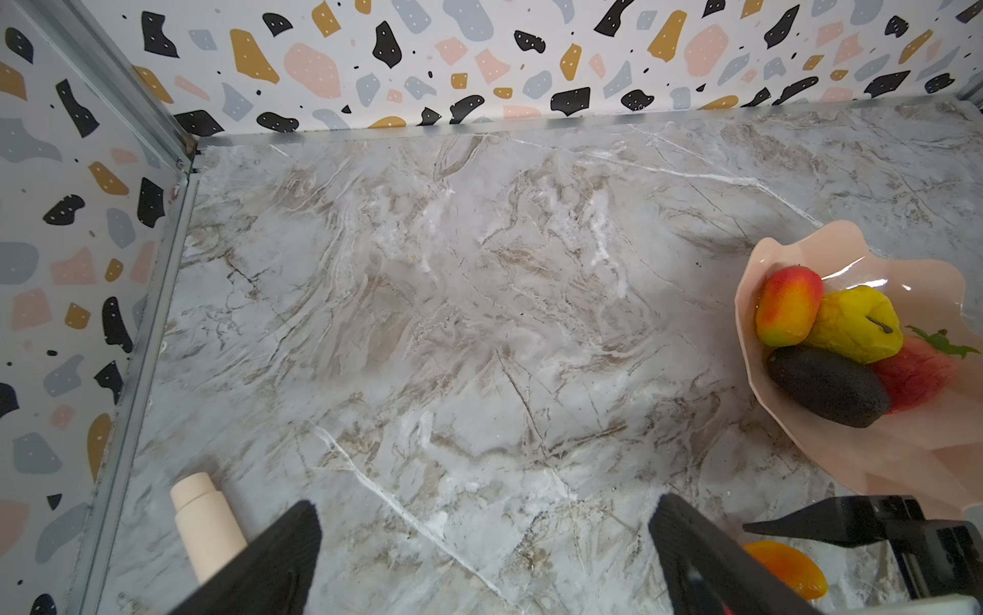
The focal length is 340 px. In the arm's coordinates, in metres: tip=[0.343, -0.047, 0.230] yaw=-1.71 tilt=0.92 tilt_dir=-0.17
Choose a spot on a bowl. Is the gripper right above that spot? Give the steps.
Bowl: pixel (878, 468)
Going straight down, the gripper lands at: (473, 503)
Error right in the image ≈ 0.350 m
Error up in the image ≈ 0.021 m
Image right, in the arm's axes = (cos(yaw), sin(yaw)) = (cos(-1.71), sin(-1.71)) = (-0.139, -0.990)
Image up, in the arm's axes = (-sin(yaw), cos(yaw)) = (0.990, -0.139)
Move = error right * image right + error up * image up = 0.350 * (-0.139, -0.990) + 0.021 * (0.990, -0.139) = (-0.028, -0.349) m
Target = tip + move = (0.343, -0.047) + (-0.028, -0.349) = (0.315, -0.396) m
Length of the move = sqrt((-0.028)^2 + (-0.349)^2) = 0.350 m
Lined up (within 0.02 m)? 0.350 >= 0.02, so no
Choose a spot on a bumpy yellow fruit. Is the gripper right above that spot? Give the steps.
Bumpy yellow fruit: pixel (858, 325)
Going straight down, the gripper lands at: (473, 503)
Error right in the image ≈ 0.332 m
Error up in the image ≈ 0.125 m
Image right, in the arm's axes = (cos(yaw), sin(yaw)) = (cos(-1.71), sin(-1.71)) = (-0.139, -0.990)
Image up, in the arm's axes = (-sin(yaw), cos(yaw)) = (0.990, -0.139)
Move = error right * image right + error up * image up = 0.332 * (-0.139, -0.990) + 0.125 * (0.990, -0.139) = (0.078, -0.346) m
Target = tip + move = (0.343, -0.047) + (0.078, -0.346) = (0.421, -0.393) m
Length of the move = sqrt(0.078^2 + (-0.346)^2) = 0.355 m
Lined up (within 0.02 m)? 0.355 >= 0.02, so no
